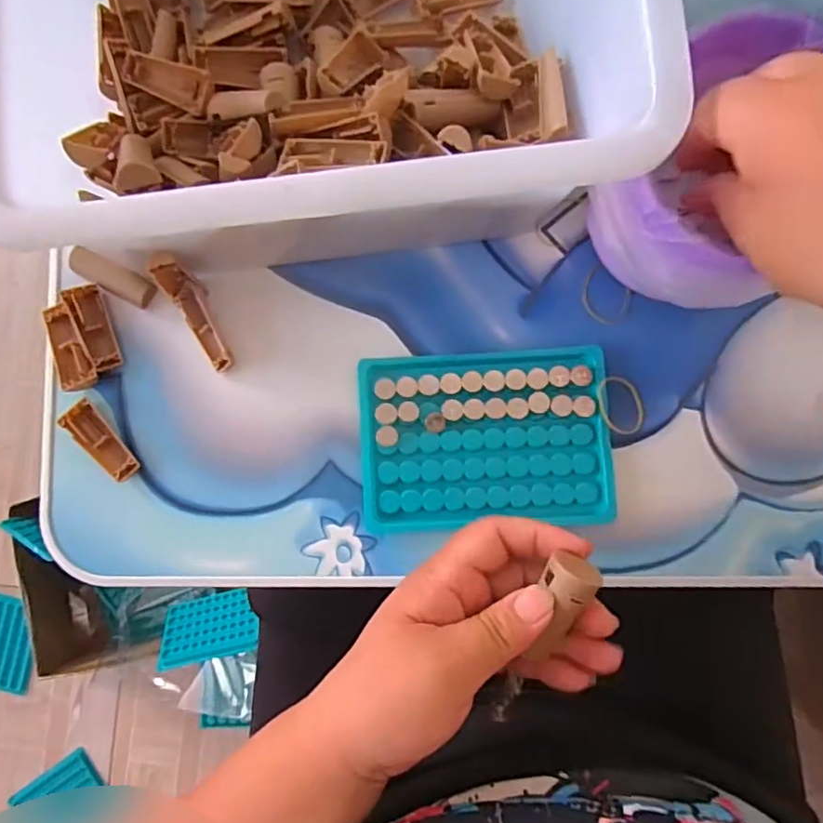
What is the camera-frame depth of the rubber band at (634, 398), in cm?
32.0
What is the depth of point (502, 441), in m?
0.316
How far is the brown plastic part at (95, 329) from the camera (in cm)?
33.7
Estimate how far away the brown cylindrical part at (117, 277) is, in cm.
33.5
